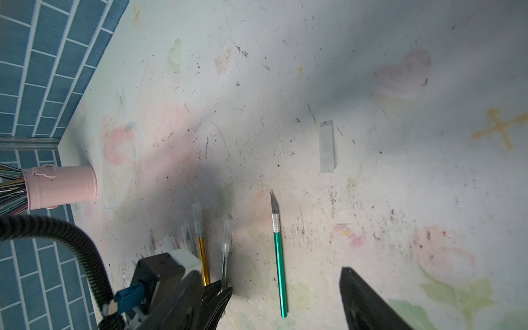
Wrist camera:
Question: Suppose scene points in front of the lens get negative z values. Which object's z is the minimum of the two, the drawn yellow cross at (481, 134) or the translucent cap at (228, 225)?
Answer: The translucent cap.

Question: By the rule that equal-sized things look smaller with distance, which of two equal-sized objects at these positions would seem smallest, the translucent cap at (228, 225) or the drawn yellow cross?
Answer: The translucent cap.

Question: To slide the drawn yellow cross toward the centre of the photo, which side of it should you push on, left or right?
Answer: Right.

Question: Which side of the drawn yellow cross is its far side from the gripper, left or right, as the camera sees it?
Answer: Right.

